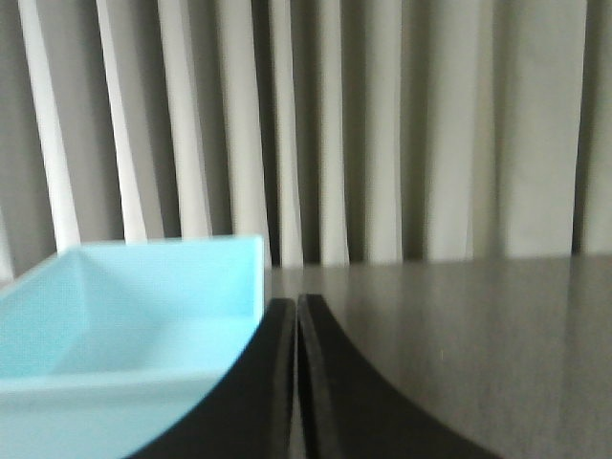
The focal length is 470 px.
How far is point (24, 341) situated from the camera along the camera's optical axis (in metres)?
0.447

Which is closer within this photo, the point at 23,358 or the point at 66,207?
the point at 23,358

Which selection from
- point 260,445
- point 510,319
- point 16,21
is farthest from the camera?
point 16,21

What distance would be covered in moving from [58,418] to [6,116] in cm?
63.9

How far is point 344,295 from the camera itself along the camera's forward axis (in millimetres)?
672

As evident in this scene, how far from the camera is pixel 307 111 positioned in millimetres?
758

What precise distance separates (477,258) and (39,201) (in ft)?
2.479

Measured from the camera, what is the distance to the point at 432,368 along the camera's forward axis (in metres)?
0.466

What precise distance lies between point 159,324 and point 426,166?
0.481 m

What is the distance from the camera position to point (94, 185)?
790 millimetres

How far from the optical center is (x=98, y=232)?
803 mm

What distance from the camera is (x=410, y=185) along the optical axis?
2.613 ft

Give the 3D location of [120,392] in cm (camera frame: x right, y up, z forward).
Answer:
(-11.1, -11.0, 28.3)

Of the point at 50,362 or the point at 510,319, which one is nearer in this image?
the point at 50,362

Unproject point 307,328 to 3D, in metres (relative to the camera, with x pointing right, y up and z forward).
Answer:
(0.000, -0.025, 0.099)

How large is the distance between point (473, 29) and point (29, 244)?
0.800 meters

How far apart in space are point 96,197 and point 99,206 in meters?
0.016

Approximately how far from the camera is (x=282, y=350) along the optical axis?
0.288ft

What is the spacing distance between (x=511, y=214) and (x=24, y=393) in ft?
2.443

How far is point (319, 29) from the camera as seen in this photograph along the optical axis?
70.3cm

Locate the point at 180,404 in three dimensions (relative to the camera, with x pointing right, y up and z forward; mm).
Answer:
(-77, -120, 288)

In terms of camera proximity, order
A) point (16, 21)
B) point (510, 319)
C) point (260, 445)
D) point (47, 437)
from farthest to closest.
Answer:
point (16, 21) → point (510, 319) → point (47, 437) → point (260, 445)

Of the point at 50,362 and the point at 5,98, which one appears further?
the point at 5,98
